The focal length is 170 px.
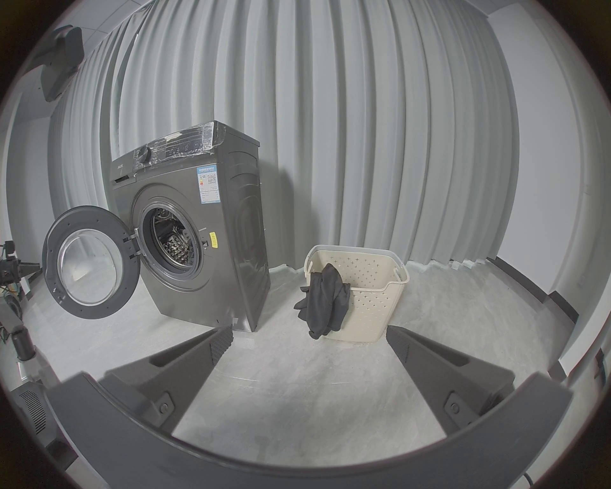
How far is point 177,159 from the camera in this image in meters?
0.392

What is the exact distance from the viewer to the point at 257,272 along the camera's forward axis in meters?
0.784

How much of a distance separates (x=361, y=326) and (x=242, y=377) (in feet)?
1.706

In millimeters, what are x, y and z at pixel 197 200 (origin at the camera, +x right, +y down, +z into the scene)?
(-340, -136, 451)

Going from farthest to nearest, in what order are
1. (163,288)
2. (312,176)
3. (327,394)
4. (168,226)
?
1. (312,176)
2. (168,226)
3. (163,288)
4. (327,394)

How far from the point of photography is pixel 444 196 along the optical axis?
952 millimetres

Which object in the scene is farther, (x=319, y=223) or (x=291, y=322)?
(x=319, y=223)

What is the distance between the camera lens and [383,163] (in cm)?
91.7

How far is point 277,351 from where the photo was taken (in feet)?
2.077

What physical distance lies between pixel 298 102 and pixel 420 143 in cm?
78.6

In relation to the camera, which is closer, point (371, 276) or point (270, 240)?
point (371, 276)

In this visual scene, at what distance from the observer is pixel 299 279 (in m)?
1.126

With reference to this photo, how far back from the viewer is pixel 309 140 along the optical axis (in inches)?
36.09

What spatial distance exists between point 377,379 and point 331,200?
0.956m

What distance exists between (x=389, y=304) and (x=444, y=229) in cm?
103.9

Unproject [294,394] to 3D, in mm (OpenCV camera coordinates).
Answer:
(-44, 542, 462)

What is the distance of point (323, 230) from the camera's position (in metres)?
1.130
